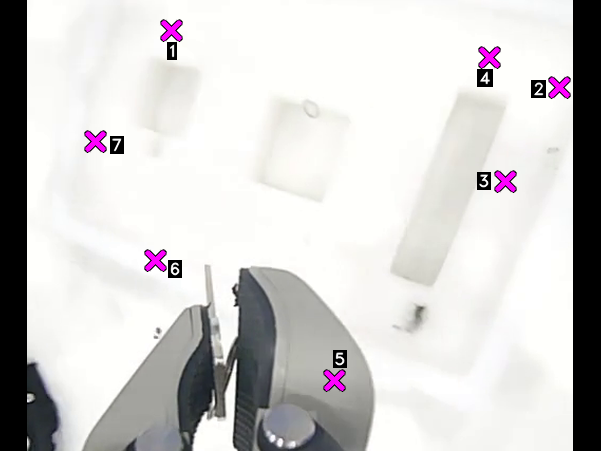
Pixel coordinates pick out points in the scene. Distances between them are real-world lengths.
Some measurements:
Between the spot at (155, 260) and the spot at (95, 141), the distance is 98 mm.
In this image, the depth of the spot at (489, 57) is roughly 277 mm.
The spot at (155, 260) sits 355 mm from the camera.
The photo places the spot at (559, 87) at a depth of 265 mm.
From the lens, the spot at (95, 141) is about 364 mm away.
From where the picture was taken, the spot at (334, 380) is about 89 mm away.
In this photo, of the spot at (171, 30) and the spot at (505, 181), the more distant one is the spot at (171, 30).
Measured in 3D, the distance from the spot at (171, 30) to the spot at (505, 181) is 228 mm.
